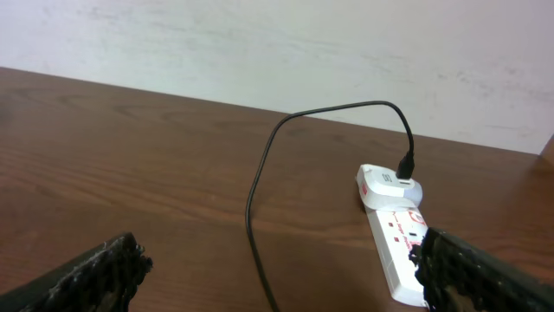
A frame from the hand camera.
Tell me the distance from the viewpoint to the spot at (x=140, y=258). Use inches. Round it.
Answer:
4
How far is the spot at (x=345, y=295) from where the picture was taken (inches)? Round it.
Answer:
11
Work out which of the spot at (x=169, y=171) and the spot at (x=363, y=270) is closer to the camera.
Answer:
spot at (x=363, y=270)
How far back from the lens is the spot at (x=44, y=130) (inches)? Round it.
Answer:
17
Please give distance of the spot at (x=345, y=295) from the spot at (x=225, y=190). Use inches. Round it.
Answer:
8
Would the spot at (x=359, y=295) be more than 8 in from the camera in this shot?
Answer:
Yes
Please determine how far apart the spot at (x=44, y=130) and the spot at (x=169, y=171) are. Use inches. Round it.
Answer:
9
